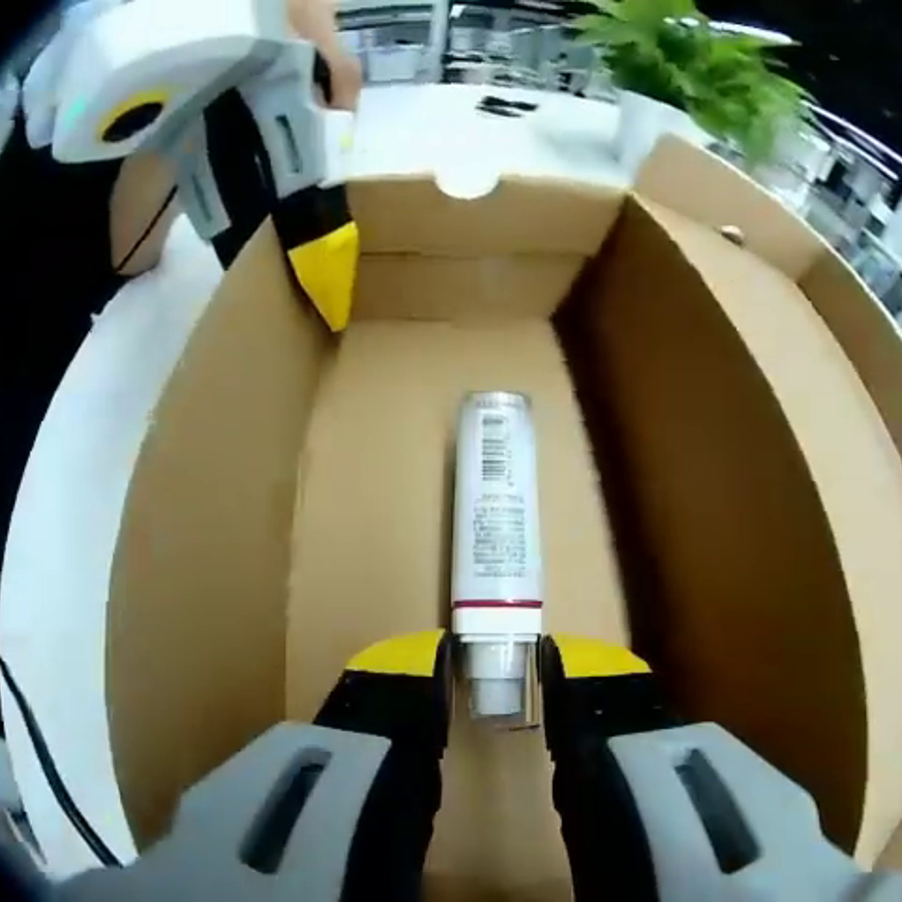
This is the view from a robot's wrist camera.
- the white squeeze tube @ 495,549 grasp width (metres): 0.03
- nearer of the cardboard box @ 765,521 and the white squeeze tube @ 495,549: cardboard box
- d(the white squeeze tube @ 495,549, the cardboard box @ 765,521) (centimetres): 8
